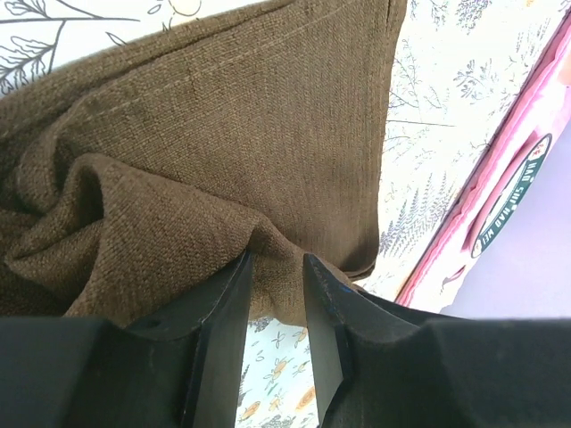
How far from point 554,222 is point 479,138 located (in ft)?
1.444

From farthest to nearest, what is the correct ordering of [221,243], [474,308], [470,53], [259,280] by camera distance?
[474,308], [470,53], [259,280], [221,243]

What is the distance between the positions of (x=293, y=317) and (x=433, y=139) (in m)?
0.178

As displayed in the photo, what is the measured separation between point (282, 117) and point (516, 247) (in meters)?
0.719

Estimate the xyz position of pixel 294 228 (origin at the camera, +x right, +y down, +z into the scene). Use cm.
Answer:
(0.9, 0.6, 18.7)

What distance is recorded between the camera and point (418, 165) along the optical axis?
27.2 centimetres

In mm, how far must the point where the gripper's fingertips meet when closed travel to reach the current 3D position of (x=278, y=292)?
23

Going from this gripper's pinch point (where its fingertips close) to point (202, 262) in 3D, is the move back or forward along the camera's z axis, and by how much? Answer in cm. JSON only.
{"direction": "back", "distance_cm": 3.2}

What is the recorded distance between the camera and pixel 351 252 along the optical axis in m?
0.257

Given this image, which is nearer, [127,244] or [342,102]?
[127,244]

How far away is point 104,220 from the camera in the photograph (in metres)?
0.096

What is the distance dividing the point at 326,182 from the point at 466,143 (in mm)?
208

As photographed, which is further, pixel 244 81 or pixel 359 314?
pixel 244 81

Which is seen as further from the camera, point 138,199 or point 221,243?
point 221,243

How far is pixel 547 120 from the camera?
436mm

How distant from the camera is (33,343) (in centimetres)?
3.2

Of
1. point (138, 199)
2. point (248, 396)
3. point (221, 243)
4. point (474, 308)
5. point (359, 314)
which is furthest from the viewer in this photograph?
point (474, 308)

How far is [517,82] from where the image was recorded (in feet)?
1.124

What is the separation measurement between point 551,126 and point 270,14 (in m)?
0.531

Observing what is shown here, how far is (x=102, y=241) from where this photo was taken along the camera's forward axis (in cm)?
9.6

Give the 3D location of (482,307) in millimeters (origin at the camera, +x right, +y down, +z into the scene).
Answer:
(426, 188, 724)

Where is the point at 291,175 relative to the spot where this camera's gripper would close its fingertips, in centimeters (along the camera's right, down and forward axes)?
(0.7, -3.8, 1.7)

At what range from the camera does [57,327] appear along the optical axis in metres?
0.033

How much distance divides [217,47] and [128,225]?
6.2 centimetres

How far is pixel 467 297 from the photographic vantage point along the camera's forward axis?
0.741 meters

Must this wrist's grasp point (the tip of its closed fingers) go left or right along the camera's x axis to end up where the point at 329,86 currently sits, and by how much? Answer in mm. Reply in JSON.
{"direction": "right", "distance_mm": 24}

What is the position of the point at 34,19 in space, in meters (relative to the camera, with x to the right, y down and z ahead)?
(-0.055, -0.045, 0.078)
